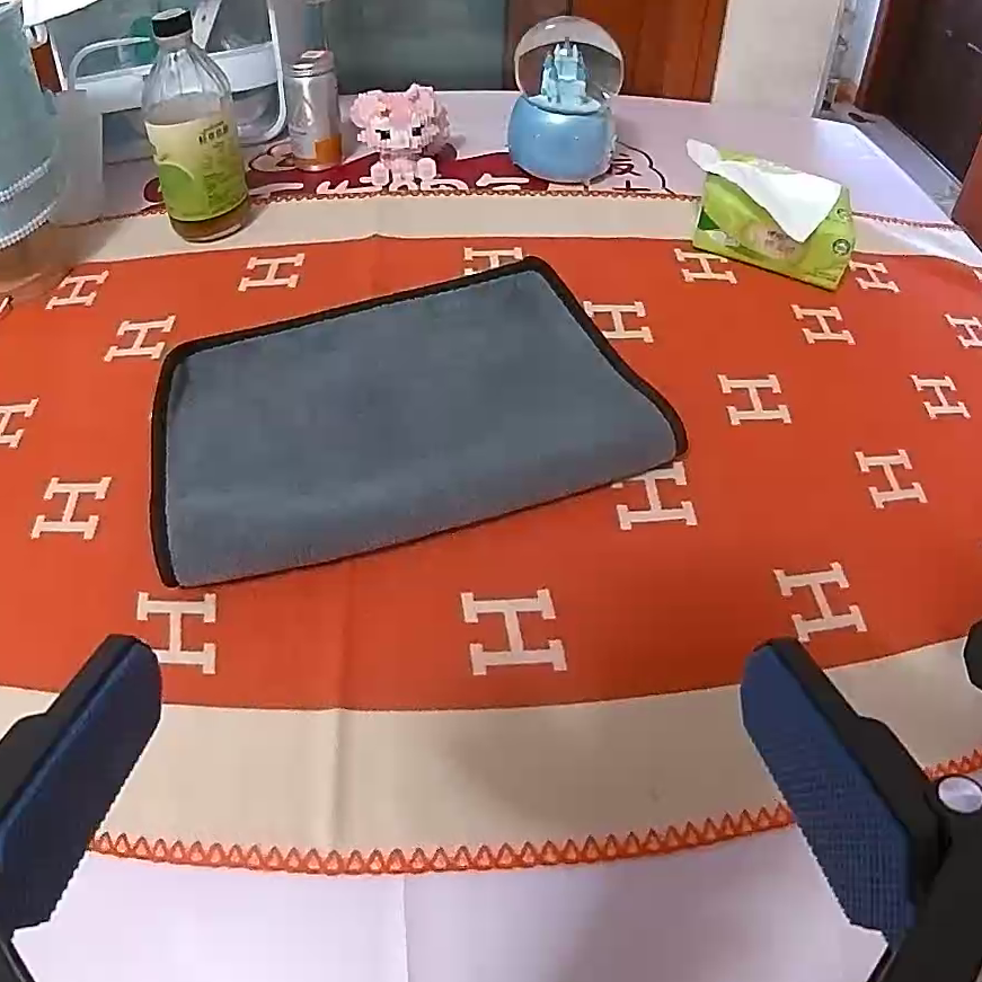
Q: I'm curious how long the grey towel is. [centimetres]
A: 29.7 cm.
Q: How far is it from the pink toy at (400,126) over to the small can at (312,96) in centimetres?
A: 9.1 cm.
Q: What's the spatial distance between the grey towel at (363,427) and the green tissue pack at (739,229) in centimetres?
A: 34.4 cm.
